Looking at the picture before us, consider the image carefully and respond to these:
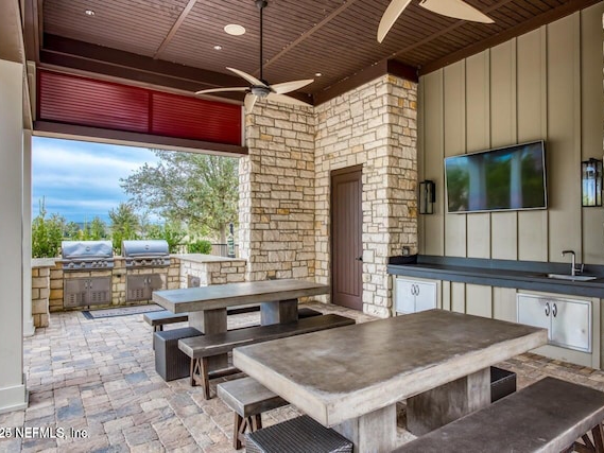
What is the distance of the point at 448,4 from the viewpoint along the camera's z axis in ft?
9.10

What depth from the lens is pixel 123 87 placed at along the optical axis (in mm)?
5622

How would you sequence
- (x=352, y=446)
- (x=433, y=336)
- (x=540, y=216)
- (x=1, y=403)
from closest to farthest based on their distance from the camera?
(x=352, y=446), (x=433, y=336), (x=1, y=403), (x=540, y=216)

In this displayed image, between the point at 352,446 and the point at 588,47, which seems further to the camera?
the point at 588,47

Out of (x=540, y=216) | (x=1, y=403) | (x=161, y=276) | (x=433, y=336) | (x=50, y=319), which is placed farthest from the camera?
(x=161, y=276)

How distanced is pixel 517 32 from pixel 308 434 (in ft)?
16.4

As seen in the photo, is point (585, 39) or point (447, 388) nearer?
point (447, 388)

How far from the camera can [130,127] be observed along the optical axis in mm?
5663

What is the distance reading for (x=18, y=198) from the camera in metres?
3.07

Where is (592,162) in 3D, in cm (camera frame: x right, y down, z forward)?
(291, -64, 387)

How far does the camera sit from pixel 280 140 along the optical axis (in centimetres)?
673

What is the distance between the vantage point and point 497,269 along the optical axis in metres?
4.77

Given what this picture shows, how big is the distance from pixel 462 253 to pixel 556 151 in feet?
5.53

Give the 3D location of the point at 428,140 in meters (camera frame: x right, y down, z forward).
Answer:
(1.87, -1.27, 5.77)

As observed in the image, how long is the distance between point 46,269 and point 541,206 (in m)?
6.29

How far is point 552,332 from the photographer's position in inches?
152

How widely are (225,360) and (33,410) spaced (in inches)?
56.6

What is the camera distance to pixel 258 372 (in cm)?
182

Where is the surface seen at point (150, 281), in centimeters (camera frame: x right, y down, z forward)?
(-273, 99, 717)

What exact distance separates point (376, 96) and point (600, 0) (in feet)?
8.86

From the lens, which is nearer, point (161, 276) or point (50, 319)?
point (50, 319)

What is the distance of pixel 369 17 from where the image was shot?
14.5 ft

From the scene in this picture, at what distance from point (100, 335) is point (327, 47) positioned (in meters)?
4.70
